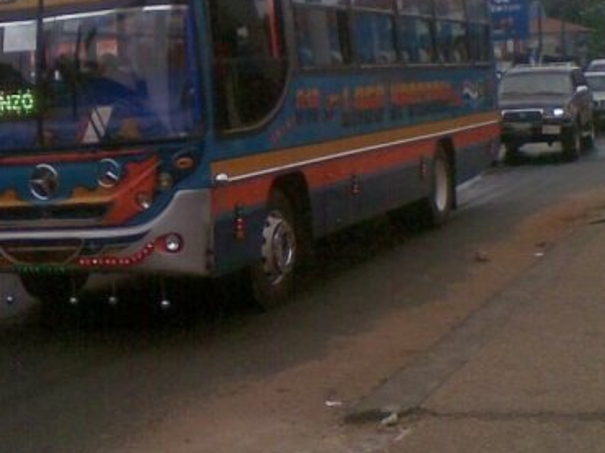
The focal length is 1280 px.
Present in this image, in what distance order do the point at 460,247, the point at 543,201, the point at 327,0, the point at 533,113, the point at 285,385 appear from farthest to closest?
the point at 533,113
the point at 543,201
the point at 460,247
the point at 327,0
the point at 285,385

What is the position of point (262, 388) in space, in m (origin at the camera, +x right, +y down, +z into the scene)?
(-0.26, 1.04, 8.34)

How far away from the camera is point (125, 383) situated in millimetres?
8602

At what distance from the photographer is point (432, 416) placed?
718cm

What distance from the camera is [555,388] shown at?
25.2 feet

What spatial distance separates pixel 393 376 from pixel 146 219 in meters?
2.12

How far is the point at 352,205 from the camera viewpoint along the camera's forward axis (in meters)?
12.7

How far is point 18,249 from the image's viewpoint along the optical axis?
9.42 meters

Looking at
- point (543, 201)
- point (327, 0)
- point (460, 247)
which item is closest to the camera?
point (327, 0)

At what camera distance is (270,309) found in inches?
429

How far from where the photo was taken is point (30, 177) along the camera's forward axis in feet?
30.8

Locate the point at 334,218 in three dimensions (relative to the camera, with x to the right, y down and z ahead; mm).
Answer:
(297, -79, 12153)

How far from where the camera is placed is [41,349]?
9.73m

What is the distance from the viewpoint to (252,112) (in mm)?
10026

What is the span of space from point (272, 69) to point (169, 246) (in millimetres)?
2022

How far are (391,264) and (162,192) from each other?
486 centimetres

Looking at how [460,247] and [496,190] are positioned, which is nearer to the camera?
[460,247]

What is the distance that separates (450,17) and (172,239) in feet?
28.4

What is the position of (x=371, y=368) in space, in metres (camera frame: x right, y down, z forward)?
(0.46, 0.95, 8.76)

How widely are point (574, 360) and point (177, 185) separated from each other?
116 inches

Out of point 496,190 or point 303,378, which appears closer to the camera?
point 303,378

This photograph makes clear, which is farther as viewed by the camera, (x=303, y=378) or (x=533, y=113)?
(x=533, y=113)

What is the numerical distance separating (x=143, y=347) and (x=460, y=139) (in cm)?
833
